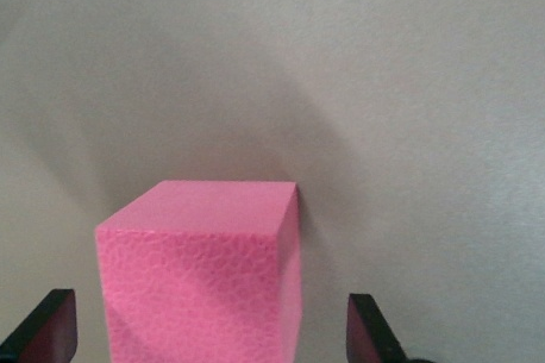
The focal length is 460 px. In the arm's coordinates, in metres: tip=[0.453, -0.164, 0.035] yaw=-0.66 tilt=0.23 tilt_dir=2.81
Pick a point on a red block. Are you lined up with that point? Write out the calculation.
Red block: pixel (204, 293)
Where the gripper would land: (212, 316)
Gap right in the picture: about 0.003 m
Gap up in the picture: about 0.017 m
Picture right, in the arm's axes = (cos(yaw), sin(yaw)) = (cos(-0.66), sin(-0.66)) = (0.790, -0.613)
Picture up, in the arm's axes = (-sin(yaw), cos(yaw)) = (0.613, 0.790)
Move = gap right * picture right + gap up * picture up = 0.003 * (0.790, -0.613) + 0.017 * (0.613, 0.790) = (0.013, 0.012) m
New position = tip + move = (0.453, -0.164) + (0.013, 0.012) = (0.466, -0.152) m
Length of the move = sqrt(0.013^2 + 0.012^2) = 0.018 m
Lined up (within 0.02 m)? 0.018 < 0.02, so yes
